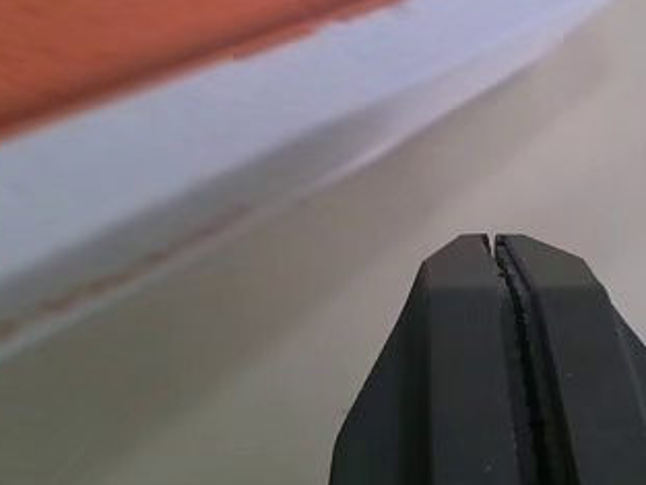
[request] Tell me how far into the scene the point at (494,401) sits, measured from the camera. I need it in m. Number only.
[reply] 0.065
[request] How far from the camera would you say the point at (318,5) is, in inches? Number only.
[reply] 4.3
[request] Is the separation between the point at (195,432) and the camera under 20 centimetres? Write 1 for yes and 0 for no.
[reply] 1
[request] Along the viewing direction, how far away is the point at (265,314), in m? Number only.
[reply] 0.106
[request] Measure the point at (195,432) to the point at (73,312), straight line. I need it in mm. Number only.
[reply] 20
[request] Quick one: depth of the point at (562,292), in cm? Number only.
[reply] 7.5
